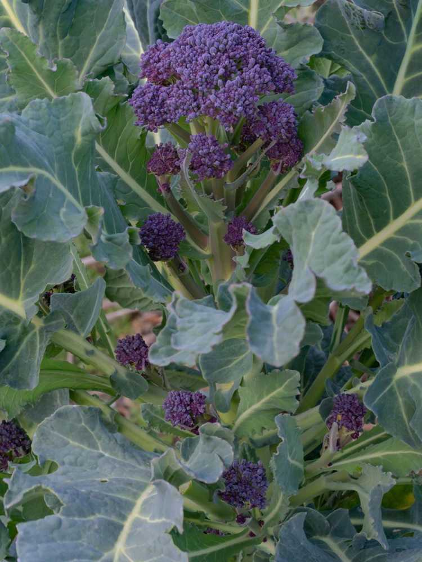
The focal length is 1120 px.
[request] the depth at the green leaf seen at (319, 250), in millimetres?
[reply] 624 millimeters
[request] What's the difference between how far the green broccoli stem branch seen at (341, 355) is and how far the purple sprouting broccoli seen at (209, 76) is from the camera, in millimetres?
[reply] 162 millimeters
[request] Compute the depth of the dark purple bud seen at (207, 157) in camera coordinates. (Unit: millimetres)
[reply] 727 millimeters
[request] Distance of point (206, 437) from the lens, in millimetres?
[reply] 701 millimeters
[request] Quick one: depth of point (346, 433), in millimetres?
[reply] 759 millimeters
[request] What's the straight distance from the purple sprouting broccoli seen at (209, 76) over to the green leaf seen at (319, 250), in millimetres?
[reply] 161 millimeters
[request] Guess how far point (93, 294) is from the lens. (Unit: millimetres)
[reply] 768 millimeters
